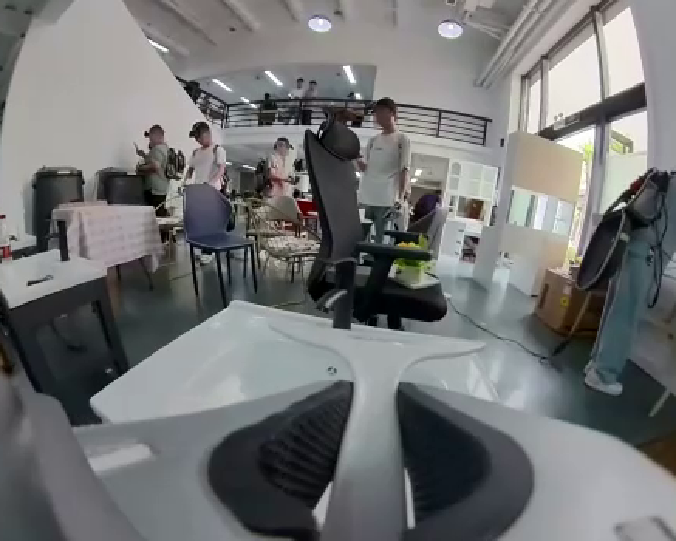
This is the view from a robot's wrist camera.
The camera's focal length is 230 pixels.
Quick one: depth of the point at (x=175, y=326)? Use m. Number only.

1.32

What depth does the camera see the point at (x=175, y=183) at? Use m. Number only.

3.31

Could you estimate how much farther the point at (x=251, y=274) is from the camera than the point at (x=423, y=240)? Use m. Number only.

1.32

is the point at (x=238, y=139) behind the point at (x=192, y=322) depth-wise
Answer yes or no.

yes

From where this photo was taken, how far away is the point at (x=189, y=150)? Use m. Number only.

3.81

